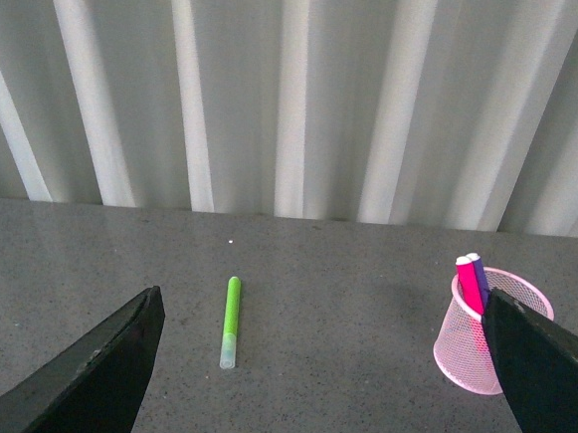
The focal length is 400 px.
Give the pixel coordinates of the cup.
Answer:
[474, 349]

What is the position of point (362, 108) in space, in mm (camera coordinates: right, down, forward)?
(111, -162, 601)

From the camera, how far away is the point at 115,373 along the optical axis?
7.6 cm

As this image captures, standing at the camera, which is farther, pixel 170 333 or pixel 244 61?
pixel 244 61

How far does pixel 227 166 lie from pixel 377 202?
9.97 inches

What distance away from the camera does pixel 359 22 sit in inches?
21.02

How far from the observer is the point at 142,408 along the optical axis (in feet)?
1.201

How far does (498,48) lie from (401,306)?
376 mm

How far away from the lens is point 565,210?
25.64 inches

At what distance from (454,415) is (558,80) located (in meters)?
0.491

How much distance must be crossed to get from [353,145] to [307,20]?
0.671ft

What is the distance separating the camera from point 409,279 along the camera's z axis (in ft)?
1.809

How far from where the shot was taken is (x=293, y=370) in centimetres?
41.1

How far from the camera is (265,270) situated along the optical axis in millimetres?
551

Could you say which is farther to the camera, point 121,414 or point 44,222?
point 44,222

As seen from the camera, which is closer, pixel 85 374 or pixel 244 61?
pixel 85 374

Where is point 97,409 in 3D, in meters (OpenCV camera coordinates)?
(-0.035, 0.035, 0.071)

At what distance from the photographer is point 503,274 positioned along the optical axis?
1.359 feet
